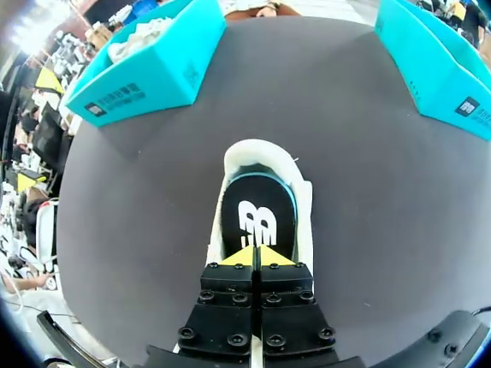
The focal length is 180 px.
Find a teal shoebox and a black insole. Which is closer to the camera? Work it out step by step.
Teal shoebox: pixel (158, 78), depth: about 21.3 cm
Black insole: pixel (257, 209), depth: about 12.6 cm
Compare the depths: 12.6 < 21.3
Closer: black insole
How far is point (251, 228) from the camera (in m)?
0.131
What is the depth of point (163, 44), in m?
0.169
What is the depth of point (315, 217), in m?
0.205
